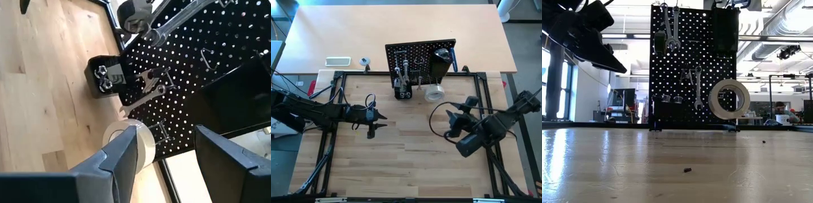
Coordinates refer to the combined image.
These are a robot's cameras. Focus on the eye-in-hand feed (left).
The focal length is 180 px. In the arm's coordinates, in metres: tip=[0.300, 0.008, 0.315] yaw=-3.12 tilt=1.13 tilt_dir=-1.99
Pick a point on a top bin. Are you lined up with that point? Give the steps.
Top bin: pixel (237, 92)
Spot straight below the gripper: (27, 193)
Error right in the picture ≈ 0.154 m
Error up in the picture ≈ 0.112 m
Picture right, in the arm's axes = (cos(yaw), sin(yaw)) = (cos(-3.12), sin(-3.12)) = (-1.000, -0.022)
Picture up, in the arm's axes = (-sin(yaw), cos(yaw)) = (0.022, -1.000)
Move = error right · picture right + error up · picture up = 0.154 · (-1.000, -0.022) + 0.112 · (0.022, -1.000) = (-0.152, -0.115) m
Target = tip + move = (0.300, 0.008) + (-0.152, -0.115) = (0.148, -0.107) m
Length of the move = √((-0.152)² + (-0.115)²) = 0.191 m
Lined up (within 0.02 m)? 0.191 ≥ 0.02, so no
